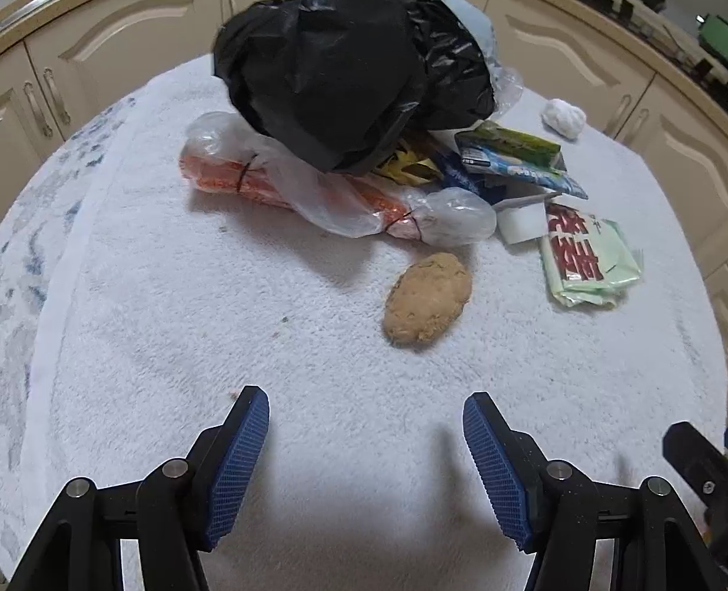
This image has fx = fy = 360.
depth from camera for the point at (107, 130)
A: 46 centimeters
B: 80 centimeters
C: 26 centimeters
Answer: C: 26 centimeters
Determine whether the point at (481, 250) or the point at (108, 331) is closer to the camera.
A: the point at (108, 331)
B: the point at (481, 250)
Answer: A: the point at (108, 331)
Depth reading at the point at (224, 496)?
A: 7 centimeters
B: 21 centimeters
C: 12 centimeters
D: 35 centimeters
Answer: A: 7 centimeters
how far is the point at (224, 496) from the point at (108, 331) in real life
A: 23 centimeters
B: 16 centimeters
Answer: B: 16 centimeters
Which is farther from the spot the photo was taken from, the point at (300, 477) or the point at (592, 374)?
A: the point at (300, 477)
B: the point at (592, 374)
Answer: B: the point at (592, 374)
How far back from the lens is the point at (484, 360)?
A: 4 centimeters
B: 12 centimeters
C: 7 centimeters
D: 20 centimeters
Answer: D: 20 centimeters
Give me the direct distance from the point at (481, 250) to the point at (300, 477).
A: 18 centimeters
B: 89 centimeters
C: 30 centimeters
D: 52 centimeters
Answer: A: 18 centimeters
